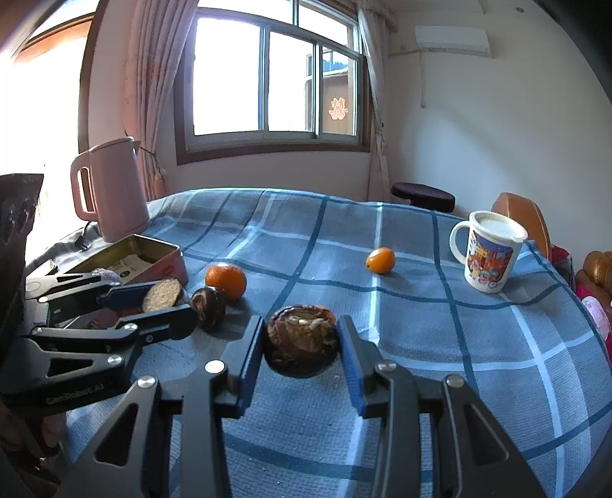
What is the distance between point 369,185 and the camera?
7.712 ft

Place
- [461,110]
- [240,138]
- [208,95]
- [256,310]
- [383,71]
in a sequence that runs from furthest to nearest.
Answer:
[383,71] > [461,110] > [240,138] > [208,95] > [256,310]

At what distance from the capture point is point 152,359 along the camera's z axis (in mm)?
170

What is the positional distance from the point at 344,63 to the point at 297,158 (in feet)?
4.177

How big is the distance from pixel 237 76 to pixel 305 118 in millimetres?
696

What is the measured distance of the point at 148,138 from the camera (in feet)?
2.690

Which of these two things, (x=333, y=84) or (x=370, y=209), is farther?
(x=333, y=84)

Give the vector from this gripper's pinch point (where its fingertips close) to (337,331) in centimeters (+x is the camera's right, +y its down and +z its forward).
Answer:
(1.7, -0.3, -2.1)

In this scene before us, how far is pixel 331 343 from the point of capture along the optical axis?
0.341 feet

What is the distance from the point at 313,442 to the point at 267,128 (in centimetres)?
166.8

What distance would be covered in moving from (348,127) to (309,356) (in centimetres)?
244.1

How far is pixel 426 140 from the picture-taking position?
1.928 metres

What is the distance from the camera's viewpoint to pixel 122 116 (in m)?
0.718

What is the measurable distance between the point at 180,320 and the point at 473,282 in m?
0.358

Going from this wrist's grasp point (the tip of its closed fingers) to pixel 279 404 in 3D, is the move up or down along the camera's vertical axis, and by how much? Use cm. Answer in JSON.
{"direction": "down", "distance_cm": 6.7}

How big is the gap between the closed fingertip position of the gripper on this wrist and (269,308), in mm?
121

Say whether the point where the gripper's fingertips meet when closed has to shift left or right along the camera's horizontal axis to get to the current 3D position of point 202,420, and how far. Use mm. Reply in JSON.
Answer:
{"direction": "left", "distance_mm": 29}

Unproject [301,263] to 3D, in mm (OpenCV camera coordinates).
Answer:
(3, 2, 328)

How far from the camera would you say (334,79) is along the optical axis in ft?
5.456

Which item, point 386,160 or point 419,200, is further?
point 386,160

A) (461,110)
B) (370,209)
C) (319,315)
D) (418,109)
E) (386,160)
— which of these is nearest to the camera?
(319,315)

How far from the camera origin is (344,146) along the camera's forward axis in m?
1.909

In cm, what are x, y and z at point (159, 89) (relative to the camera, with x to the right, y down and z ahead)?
(-65.2, -80.7, 71.7)

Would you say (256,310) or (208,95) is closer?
(256,310)

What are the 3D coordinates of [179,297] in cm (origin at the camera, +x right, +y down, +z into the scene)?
(-7.6, 2.3, 13.5)

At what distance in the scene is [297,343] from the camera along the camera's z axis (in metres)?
0.102

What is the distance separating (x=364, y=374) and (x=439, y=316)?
20.6 centimetres
